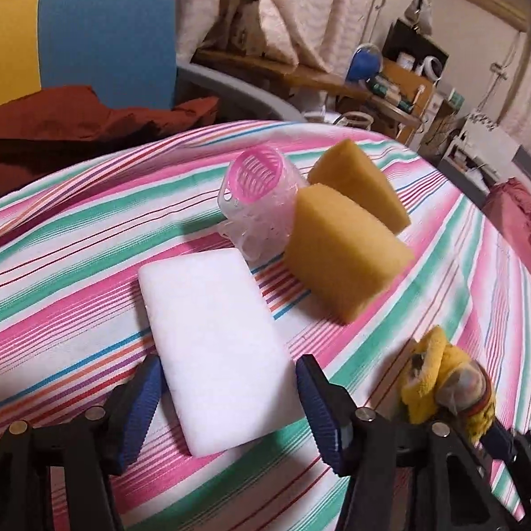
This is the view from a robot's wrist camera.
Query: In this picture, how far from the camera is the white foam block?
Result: Around 0.114 m.
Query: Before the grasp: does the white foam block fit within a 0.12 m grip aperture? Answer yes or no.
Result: Yes
